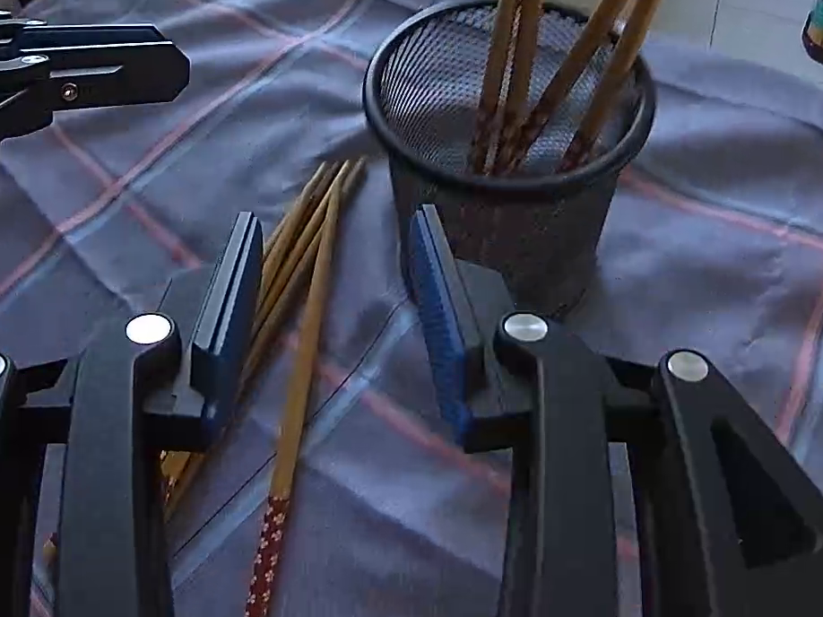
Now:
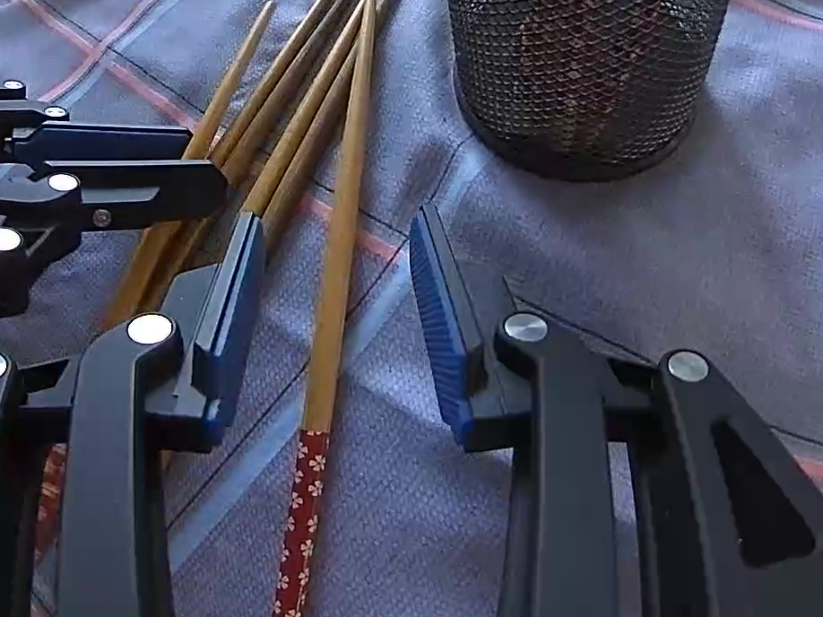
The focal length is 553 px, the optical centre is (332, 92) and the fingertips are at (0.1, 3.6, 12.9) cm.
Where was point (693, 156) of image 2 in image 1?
[579, 323]
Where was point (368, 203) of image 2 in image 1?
[326, 343]
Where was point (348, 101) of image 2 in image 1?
[317, 263]
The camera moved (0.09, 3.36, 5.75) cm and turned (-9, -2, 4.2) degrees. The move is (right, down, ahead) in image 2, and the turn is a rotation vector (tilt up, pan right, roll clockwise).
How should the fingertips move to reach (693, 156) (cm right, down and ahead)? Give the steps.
Same point in image 1: (579, 323)
Lens distortion: too large to triangulate
Estimated depth ≈ 13.5 cm
Right of the camera ≈ 10.5 cm
Down from the camera ≈ 1.8 cm
From the fingertips = (right, down, depth) − fingertips = (10.5, 1.8, 13.5) − (0.1, 3.6, 12.9) = (10.4, -1.8, 0.6) cm
Between the fingers? no
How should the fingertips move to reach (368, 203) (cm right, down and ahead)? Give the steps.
Same point in image 1: (326, 343)
Lens distortion: too large to triangulate
Estimated depth ≈ 15.5 cm
Right of the camera = (x − centre x) × depth / focal length = (368 − 332) × 15.5 / 553 = 1.0 cm
Down from the camera = (y − centre y) × depth / focal length = (203 − 92) × 15.5 / 553 = 3.1 cm
From the fingertips = (right, down, depth) − fingertips = (1.0, 3.1, 15.5) − (0.1, 3.6, 12.9) = (0.9, -0.5, 2.6) cm
Between the fingers? no
